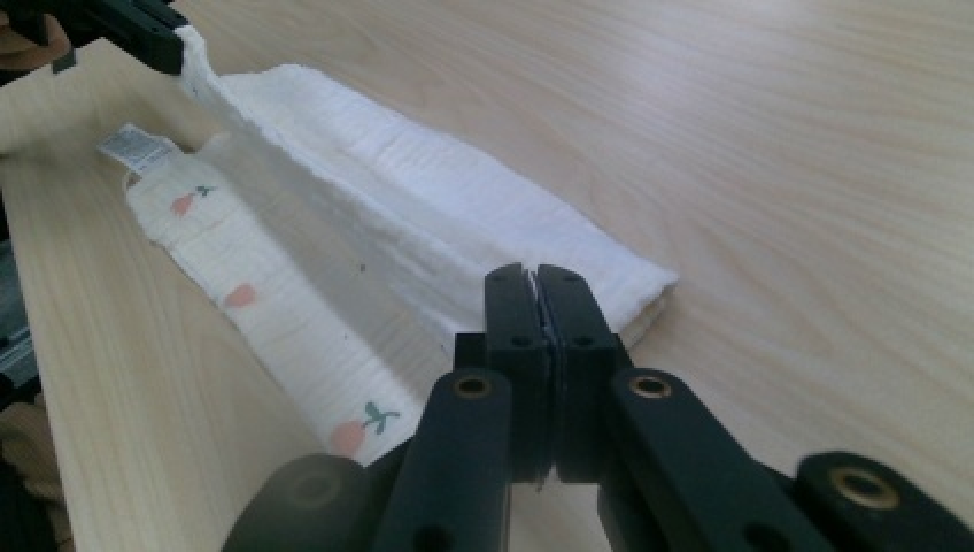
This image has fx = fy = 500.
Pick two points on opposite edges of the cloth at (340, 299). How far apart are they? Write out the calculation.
Physical size ≈ 14.5 cm
Endpoints: (286, 389), (441, 134)
Apparent size = √((441 − 286)² + (389 − 134)²) = 298 px
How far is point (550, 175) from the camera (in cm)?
24.3
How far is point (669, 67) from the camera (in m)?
0.276
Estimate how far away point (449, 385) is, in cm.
7.0
